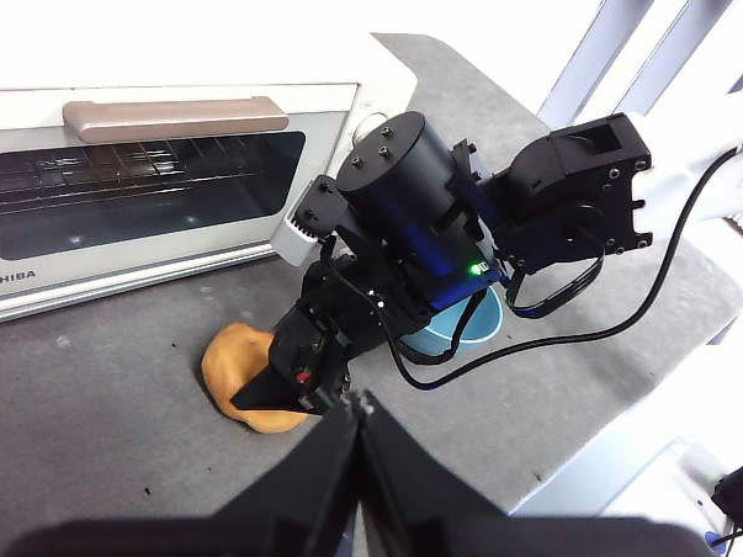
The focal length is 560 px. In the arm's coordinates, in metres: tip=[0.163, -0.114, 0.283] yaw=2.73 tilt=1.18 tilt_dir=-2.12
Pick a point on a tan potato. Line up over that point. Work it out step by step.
Tan potato: at (232, 367)
Spot straight below the gripper: below the picture
Gap right in the picture: about -0.023 m
Gap up in the picture: about 0.184 m
Picture right, in the arm's axes = (cos(yaw), sin(yaw)) = (cos(2.73), sin(2.73)) = (-0.916, 0.400)
Picture up, in the arm's axes = (-sin(yaw), cos(yaw)) = (-0.400, -0.916)
Move = gap right * picture right + gap up * picture up = -0.023 * (-0.916, 0.400) + 0.184 * (-0.400, -0.916) = (-0.053, -0.178) m
Goal = tip + move = (0.163, -0.114) + (-0.053, -0.178) = (0.110, -0.292) m
Length of the move = sqrt((-0.053)^2 + (-0.178)^2) = 0.186 m
Lined up before the move (within 0.02 m)? 0.186 >= 0.02, so no
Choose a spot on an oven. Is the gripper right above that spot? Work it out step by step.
Oven: at (141, 185)
Spot straight below the gripper: below the picture
Gap right in the picture: about -0.110 m
Gap up in the picture: about 0.267 m
Picture right, in the arm's axes = (cos(yaw), sin(yaw)) = (cos(2.73), sin(2.73)) = (-0.916, 0.400)
Picture up, in the arm's axes = (-sin(yaw), cos(yaw)) = (-0.400, -0.916)
Move = gap right * picture right + gap up * picture up = -0.110 * (-0.916, 0.400) + 0.267 * (-0.400, -0.916) = (-0.006, -0.289) m
Goal = tip + move = (0.163, -0.114) + (-0.006, -0.289) = (0.157, -0.403) m
Length of the move = sqrt((-0.006)^2 + (-0.289)^2) = 0.289 m
Lined up (within 0.02 m)? 0.289 >= 0.02, so no
